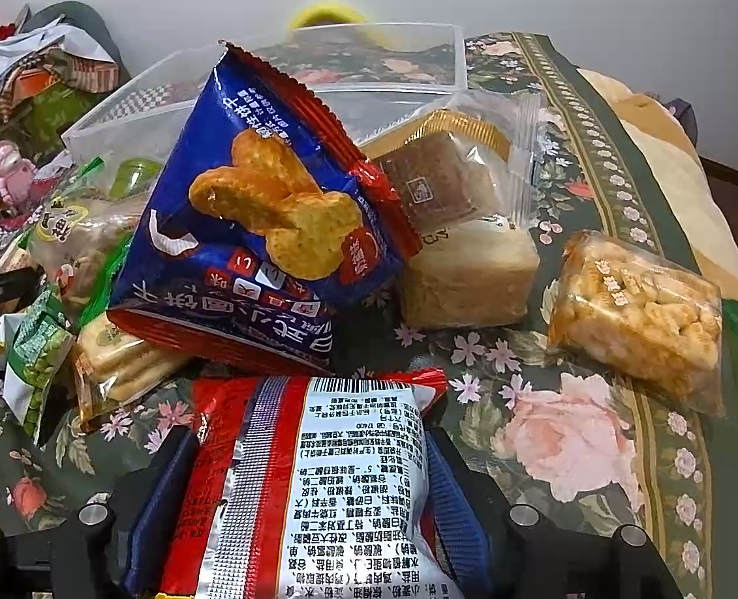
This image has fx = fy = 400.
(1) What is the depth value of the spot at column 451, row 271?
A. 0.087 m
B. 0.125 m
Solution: B.
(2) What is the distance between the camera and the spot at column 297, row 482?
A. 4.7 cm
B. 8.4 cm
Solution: B.
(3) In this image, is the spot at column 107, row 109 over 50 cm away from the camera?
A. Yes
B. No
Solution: B.
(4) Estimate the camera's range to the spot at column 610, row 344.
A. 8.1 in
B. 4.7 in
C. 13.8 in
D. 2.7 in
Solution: B.
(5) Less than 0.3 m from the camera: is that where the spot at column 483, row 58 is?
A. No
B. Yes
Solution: A.
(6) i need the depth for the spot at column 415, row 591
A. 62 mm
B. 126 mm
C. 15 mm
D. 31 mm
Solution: A.
